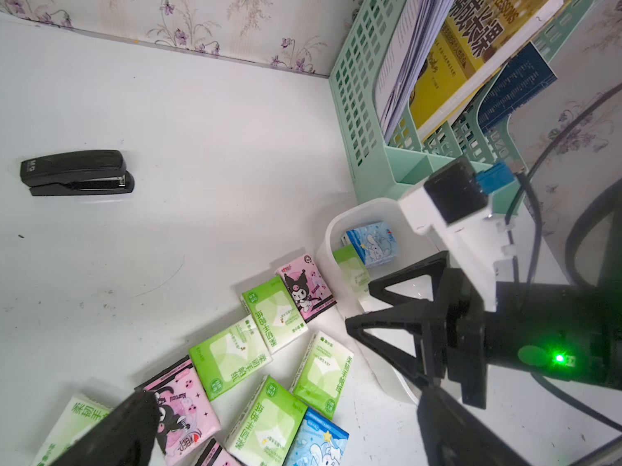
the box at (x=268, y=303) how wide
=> 5.1cm, roughly.
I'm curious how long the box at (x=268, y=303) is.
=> It's about 7.1cm long.
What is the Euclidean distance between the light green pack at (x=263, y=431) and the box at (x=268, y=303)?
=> Straight line: 12.0cm.
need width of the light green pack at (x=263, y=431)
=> I'd say 5.6cm.
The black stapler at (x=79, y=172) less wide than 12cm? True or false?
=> true
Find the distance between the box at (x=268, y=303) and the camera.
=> 32.6cm or so.
